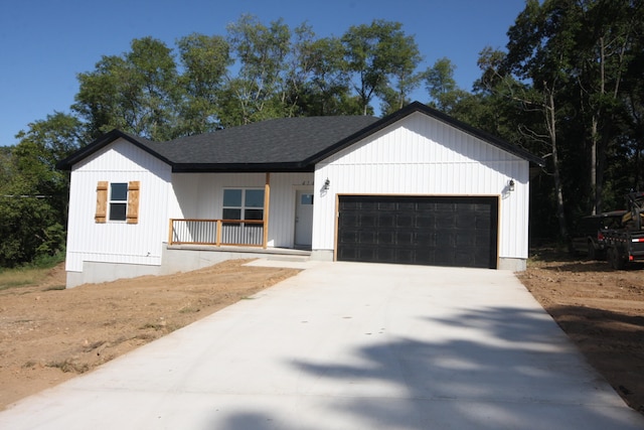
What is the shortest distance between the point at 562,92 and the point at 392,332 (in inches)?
1033

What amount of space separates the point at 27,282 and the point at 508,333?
85.7ft

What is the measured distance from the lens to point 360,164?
1542 cm

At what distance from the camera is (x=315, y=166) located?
51.9 ft

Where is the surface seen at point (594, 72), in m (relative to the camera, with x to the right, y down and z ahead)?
(14.79, -7.76, 26.64)

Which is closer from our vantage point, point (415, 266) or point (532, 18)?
point (415, 266)

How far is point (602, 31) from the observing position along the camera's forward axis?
993 inches

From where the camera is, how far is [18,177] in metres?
34.5

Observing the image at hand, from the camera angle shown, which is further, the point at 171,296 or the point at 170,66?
the point at 170,66

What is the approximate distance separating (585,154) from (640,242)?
19774 millimetres

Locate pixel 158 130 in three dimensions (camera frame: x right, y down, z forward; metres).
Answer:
(-12.70, -6.57, 38.09)

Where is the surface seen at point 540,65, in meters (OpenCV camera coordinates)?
(12.43, -8.46, 27.86)

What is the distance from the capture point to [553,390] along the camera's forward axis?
15.4 ft

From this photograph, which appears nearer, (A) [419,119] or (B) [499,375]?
(B) [499,375]

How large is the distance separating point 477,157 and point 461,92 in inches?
1286

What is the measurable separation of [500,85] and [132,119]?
27.3m

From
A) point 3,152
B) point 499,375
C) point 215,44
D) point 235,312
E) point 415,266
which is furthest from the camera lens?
point 3,152

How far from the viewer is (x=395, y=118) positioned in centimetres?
1495

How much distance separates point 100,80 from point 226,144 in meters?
22.4

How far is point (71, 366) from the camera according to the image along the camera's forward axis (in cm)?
566

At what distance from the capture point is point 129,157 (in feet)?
58.0

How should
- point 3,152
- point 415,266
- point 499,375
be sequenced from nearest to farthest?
point 499,375
point 415,266
point 3,152

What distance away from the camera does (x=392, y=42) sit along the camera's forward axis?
43.2 meters
